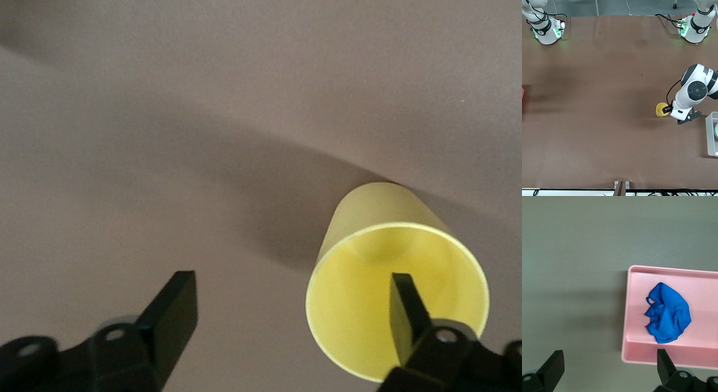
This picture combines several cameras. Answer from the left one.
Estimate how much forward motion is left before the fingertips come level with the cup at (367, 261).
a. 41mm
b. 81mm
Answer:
b
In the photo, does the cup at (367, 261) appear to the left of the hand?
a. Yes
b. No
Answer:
b
